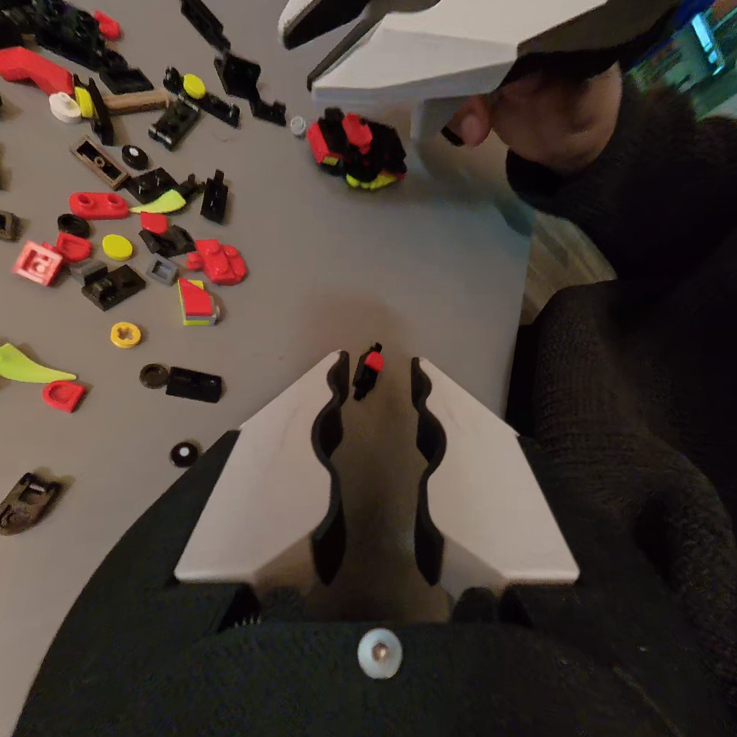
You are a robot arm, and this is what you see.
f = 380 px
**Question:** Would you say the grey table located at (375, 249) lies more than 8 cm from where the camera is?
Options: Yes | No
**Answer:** Yes

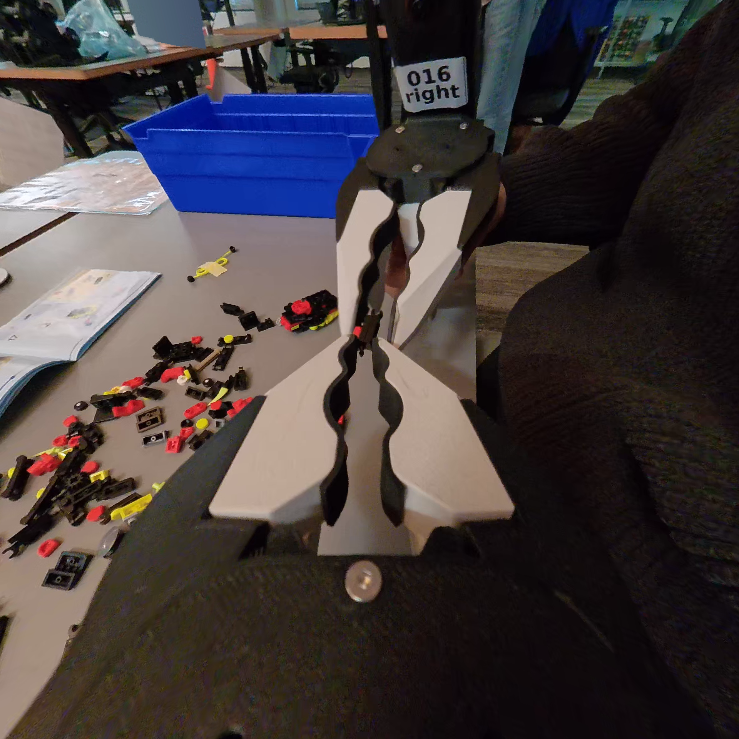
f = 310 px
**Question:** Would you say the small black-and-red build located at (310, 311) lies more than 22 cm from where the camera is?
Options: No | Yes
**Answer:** Yes

